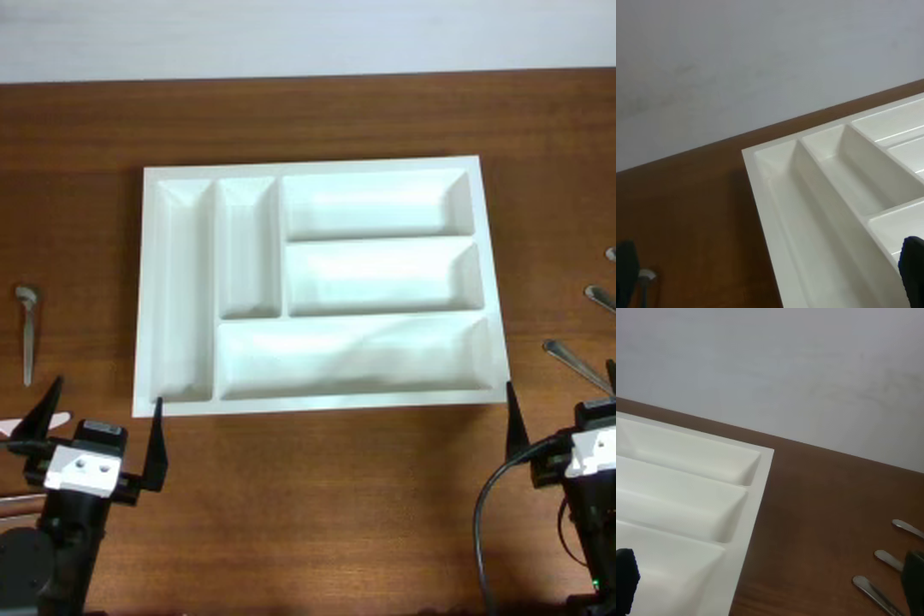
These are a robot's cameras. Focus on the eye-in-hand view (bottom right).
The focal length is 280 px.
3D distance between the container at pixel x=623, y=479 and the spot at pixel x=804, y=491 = 267 millimeters.
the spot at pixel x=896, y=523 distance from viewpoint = 428 millimeters.
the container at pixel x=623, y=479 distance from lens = 357 millimeters.
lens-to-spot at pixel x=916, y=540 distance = 403 millimeters.
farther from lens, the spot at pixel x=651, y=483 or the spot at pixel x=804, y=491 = The spot at pixel x=804, y=491.
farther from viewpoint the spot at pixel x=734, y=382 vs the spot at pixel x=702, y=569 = The spot at pixel x=734, y=382.
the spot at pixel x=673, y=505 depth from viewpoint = 358 millimeters.
